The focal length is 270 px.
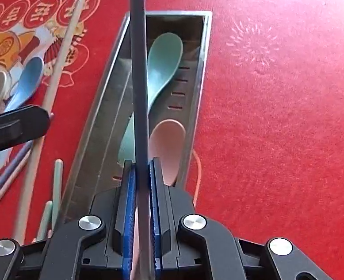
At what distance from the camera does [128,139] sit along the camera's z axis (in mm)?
247

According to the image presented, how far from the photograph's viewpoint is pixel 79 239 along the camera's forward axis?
7.3 centimetres

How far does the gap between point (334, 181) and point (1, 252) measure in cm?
25.1

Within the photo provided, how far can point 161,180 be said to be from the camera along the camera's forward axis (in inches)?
4.11

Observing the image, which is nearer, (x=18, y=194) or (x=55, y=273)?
(x=55, y=273)

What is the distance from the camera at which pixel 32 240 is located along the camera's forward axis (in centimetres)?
23.9

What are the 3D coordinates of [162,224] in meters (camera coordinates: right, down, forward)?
(-0.002, 0.026, 0.082)

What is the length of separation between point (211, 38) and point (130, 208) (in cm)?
25.6

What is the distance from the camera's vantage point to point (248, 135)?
0.249 m

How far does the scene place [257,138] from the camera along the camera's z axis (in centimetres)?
24.6

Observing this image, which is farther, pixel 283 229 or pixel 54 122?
pixel 54 122

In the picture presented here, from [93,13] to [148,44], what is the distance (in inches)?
4.77

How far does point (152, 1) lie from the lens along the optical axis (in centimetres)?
33.5

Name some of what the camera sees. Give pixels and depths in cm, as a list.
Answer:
- pink spoon (167, 141): 23.8 cm
- dark chopstick (137, 10): 8.8 cm

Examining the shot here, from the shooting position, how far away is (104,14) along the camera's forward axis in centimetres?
34.1

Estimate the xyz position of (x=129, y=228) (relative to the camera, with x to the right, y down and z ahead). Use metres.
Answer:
(-0.013, 0.028, 0.082)

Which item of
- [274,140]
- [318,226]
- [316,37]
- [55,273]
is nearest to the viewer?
[55,273]

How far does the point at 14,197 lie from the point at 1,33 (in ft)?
0.961
